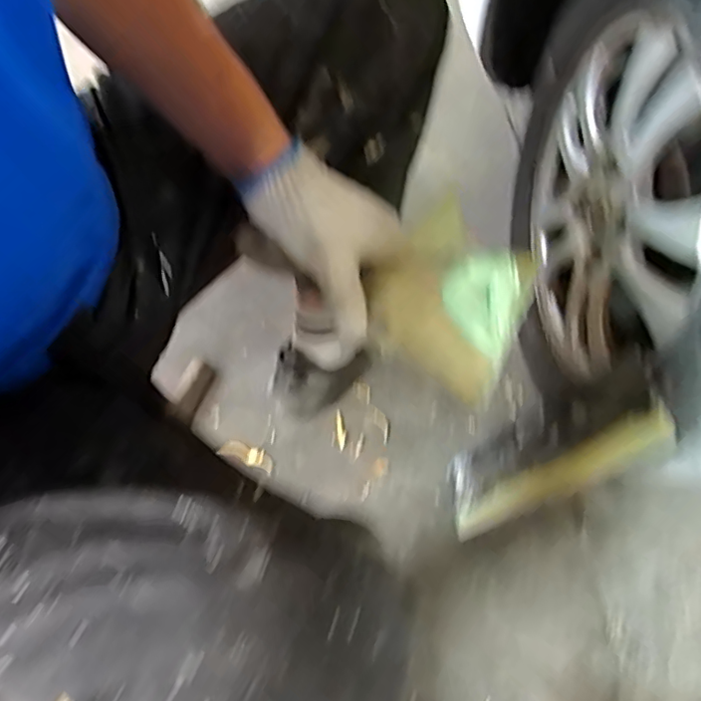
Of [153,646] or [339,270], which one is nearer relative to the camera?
[153,646]

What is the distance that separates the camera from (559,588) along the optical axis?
0.698 metres

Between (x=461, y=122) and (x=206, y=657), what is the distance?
119.7 cm

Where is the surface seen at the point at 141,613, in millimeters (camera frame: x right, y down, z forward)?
(-75, 95, 205)

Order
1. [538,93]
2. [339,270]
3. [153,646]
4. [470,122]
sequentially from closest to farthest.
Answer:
[153,646] < [339,270] < [538,93] < [470,122]

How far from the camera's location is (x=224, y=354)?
2.684 ft

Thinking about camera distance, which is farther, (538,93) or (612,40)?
(538,93)

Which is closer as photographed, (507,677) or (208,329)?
(507,677)

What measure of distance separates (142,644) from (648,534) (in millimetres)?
684

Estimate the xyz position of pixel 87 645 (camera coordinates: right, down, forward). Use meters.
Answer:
(-0.096, 0.108, 0.206)

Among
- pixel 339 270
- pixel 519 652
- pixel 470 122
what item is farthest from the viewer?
pixel 470 122

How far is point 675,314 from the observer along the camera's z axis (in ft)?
1.617

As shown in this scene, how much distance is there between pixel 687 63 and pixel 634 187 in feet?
0.369

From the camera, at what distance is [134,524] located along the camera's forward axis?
22.7 centimetres

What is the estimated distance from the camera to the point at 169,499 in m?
0.232

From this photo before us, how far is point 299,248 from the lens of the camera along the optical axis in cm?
36.6

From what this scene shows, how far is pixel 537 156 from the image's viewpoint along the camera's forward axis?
79.3 centimetres

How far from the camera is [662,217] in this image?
512mm

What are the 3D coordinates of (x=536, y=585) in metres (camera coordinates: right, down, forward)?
(0.231, 0.292, 0.702)

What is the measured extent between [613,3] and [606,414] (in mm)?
424

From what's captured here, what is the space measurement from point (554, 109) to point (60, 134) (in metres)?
0.661

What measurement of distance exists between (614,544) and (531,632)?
5.99 inches

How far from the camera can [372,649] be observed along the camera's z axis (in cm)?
20.6
